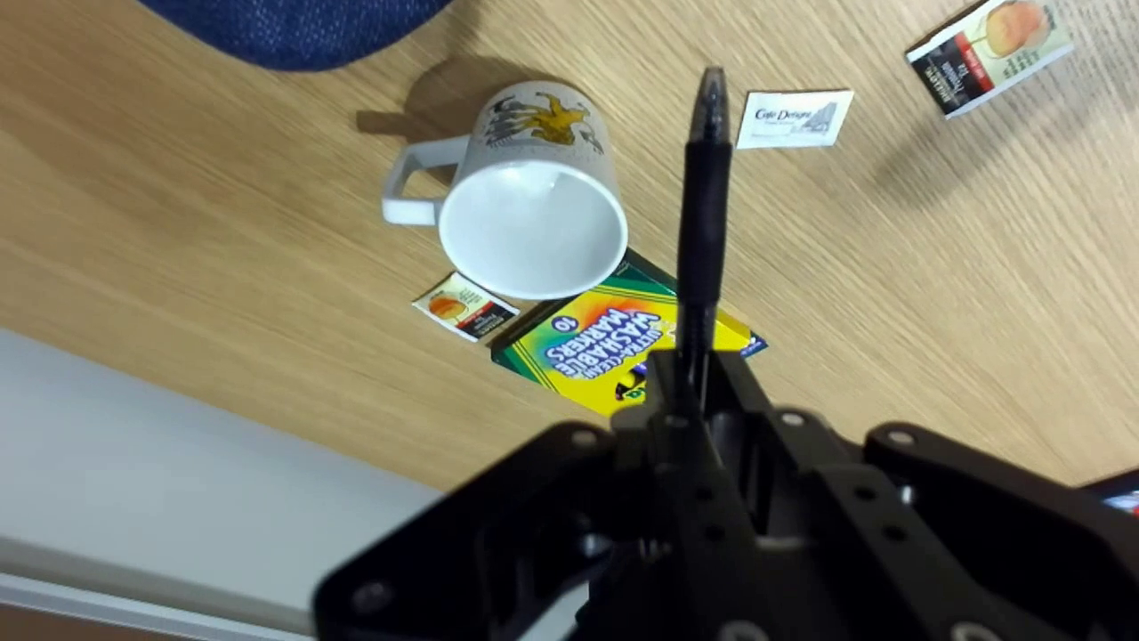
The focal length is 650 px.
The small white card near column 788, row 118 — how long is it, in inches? 2.2
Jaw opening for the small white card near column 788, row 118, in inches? 1.3
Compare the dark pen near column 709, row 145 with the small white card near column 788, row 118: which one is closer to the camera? dark pen
